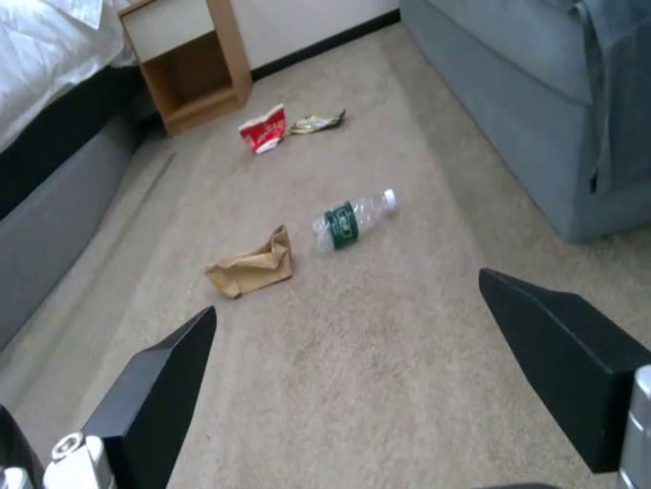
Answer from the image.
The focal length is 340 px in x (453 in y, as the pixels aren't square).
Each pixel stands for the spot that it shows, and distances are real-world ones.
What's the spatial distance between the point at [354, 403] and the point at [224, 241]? 0.50 meters
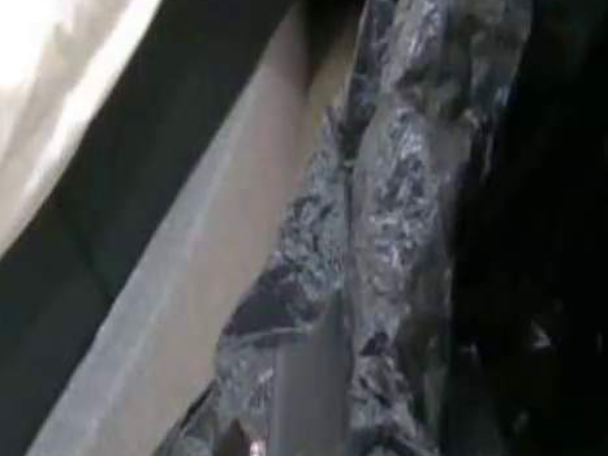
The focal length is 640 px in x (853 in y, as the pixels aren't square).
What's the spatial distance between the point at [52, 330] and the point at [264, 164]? 0.34 meters
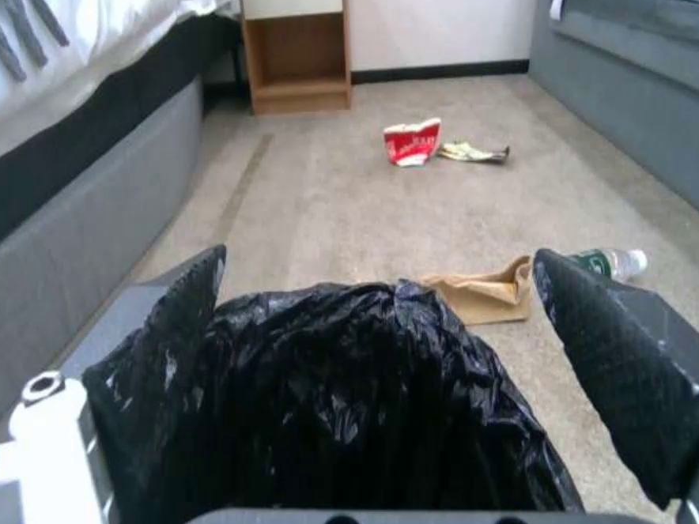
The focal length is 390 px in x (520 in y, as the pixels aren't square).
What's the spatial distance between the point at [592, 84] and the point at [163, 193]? 1.24 meters
